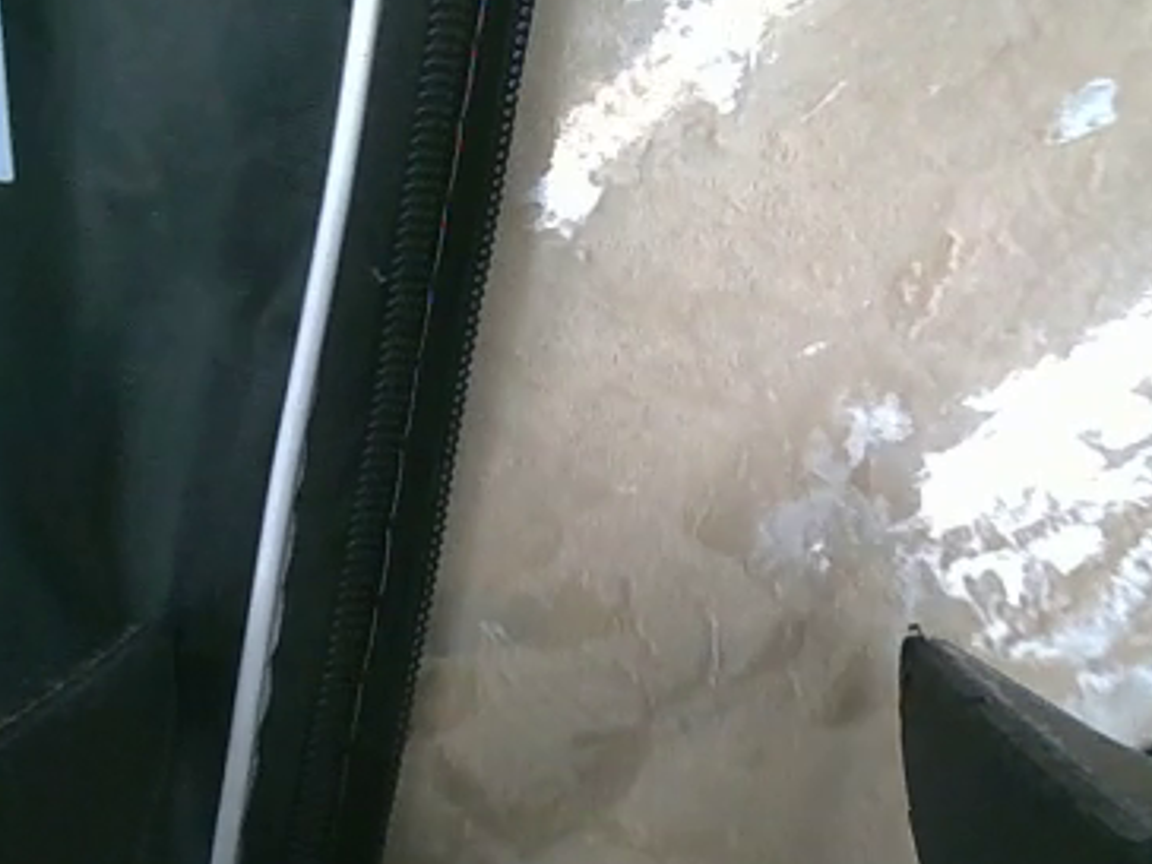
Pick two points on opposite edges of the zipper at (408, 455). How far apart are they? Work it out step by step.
Physical size ~ 1.2 cm
Endpoints: (361, 447), (455, 463)
Apparent size = sqrt((455 - 361)**2 + (463 - 447)**2) = 95 px
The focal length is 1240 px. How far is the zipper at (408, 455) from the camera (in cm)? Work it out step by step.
Depth = focal length * physical size / apparent size = 1240 * 1.2 / 95 = 15.7 cm
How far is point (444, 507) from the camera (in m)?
0.163
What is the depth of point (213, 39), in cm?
15.6
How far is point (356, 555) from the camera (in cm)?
15.6
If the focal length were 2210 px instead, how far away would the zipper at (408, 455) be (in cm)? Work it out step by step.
Depth = focal length * physical size / apparent size = 2210 * 1.2 / 95 = 27.9 cm
